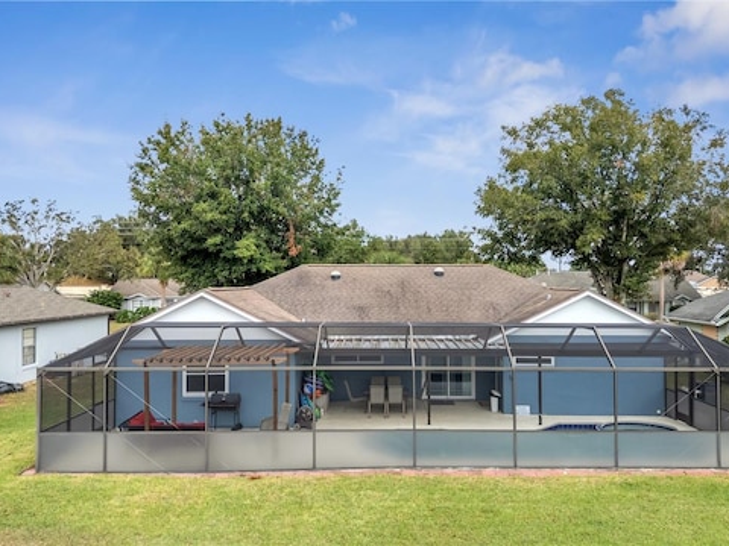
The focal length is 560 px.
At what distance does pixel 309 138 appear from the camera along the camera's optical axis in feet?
107

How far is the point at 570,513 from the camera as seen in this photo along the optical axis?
8.47 metres

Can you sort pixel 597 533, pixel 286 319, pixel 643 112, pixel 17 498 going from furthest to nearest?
pixel 643 112 → pixel 286 319 → pixel 17 498 → pixel 597 533

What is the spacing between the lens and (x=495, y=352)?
12711 millimetres

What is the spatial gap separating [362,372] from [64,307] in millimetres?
14430

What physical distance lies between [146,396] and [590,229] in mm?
21297

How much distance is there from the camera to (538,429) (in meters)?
10.8

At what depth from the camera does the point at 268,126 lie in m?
31.8

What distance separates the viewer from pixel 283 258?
29.8 meters

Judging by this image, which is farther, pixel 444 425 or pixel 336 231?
pixel 336 231

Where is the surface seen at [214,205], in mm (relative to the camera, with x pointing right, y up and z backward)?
(-7377, 3336, -27849)

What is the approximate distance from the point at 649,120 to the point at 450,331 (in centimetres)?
1963

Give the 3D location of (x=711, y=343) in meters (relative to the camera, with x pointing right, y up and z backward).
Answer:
(7.64, -1.55, -12.21)

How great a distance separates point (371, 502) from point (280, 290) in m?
12.8

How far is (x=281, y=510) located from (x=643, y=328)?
9569mm

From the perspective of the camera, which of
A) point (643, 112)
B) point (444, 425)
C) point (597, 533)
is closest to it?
point (597, 533)

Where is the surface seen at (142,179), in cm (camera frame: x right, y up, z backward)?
(-1222, 513, -3108)

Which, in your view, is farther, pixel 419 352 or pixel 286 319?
pixel 286 319

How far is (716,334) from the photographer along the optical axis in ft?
79.1

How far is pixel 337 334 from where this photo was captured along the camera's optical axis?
569 inches

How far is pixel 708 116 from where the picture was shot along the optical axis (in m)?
27.0

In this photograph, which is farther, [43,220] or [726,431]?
[43,220]

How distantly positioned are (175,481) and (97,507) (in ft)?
4.85
